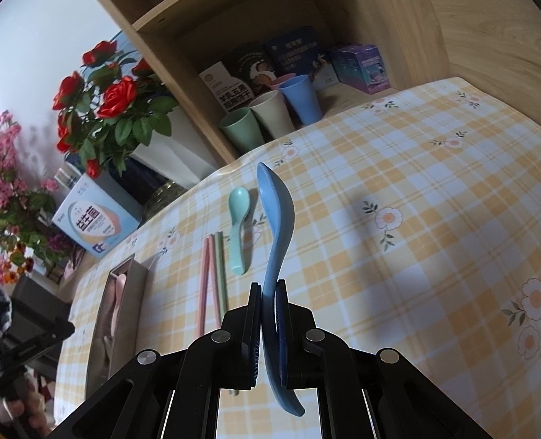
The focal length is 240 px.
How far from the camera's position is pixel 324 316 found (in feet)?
0.630

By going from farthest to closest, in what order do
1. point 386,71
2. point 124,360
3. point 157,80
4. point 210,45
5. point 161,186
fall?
point 161,186
point 210,45
point 386,71
point 157,80
point 124,360

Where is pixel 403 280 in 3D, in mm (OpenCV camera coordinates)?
(115, 51, 176)

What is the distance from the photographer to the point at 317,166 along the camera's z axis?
34.2 cm

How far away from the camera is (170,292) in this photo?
0.317 m

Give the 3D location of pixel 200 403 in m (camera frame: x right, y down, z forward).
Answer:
(-0.018, 0.047, 0.045)

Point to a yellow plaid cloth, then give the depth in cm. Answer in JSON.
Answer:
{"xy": [443, 194], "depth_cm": 20.6}

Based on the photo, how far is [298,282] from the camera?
22.9cm

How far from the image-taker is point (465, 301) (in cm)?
13.3

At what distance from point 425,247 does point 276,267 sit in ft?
0.510

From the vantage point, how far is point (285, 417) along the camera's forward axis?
0.465 ft

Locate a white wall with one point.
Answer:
[41, 41]

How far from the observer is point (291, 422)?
137mm

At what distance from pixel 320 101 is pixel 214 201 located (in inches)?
15.44

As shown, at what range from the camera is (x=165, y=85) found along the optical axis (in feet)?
1.082

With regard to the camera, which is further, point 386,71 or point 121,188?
point 121,188

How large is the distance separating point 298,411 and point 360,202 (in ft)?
0.724

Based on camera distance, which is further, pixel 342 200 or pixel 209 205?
pixel 209 205

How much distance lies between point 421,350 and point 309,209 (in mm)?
205
